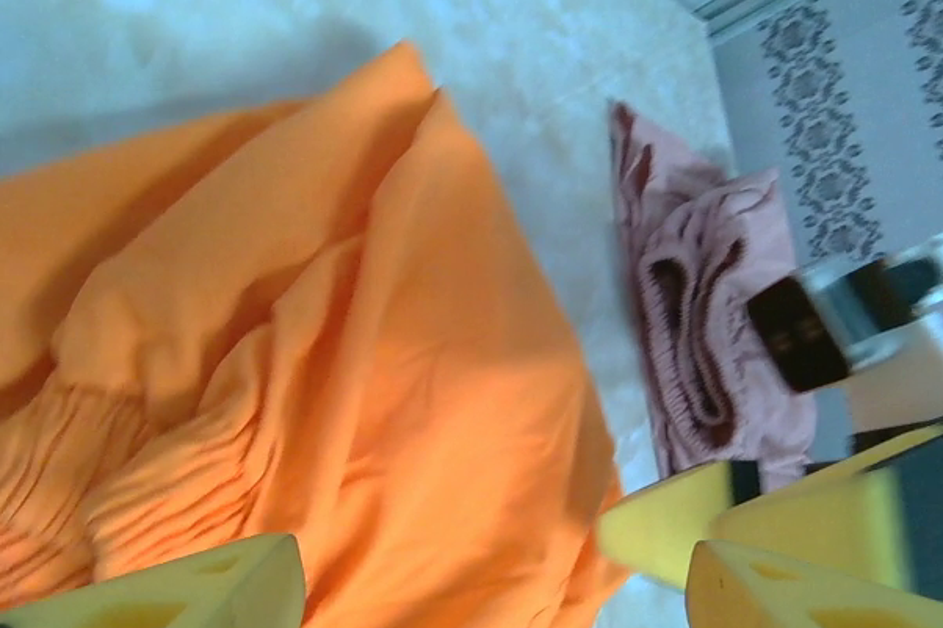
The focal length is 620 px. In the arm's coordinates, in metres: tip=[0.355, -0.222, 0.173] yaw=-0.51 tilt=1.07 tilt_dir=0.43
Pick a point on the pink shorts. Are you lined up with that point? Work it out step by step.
Pink shorts: pixel (705, 331)
Where the gripper would land, going straight down: (136, 557)
Gap right in the picture ~ 0.319 m
Gap up in the picture ~ 0.150 m
Picture right, in the arm's axes = (cos(yaw), sin(yaw)) = (cos(-0.51), sin(-0.51)) = (0.873, -0.488)
Picture up, in the arm's axes = (-sin(yaw), cos(yaw)) = (0.488, 0.873)
Move = gap right * picture right + gap up * picture up = 0.319 * (0.873, -0.488) + 0.150 * (0.488, 0.873) = (0.352, -0.025) m
Goal = tip + move = (0.355, -0.222) + (0.352, -0.025) = (0.707, -0.247) m
Distance to move = sqrt(0.352**2 + (-0.025)**2) = 0.353 m
Lined up (within 0.02 m)? 0.353 >= 0.02, so no
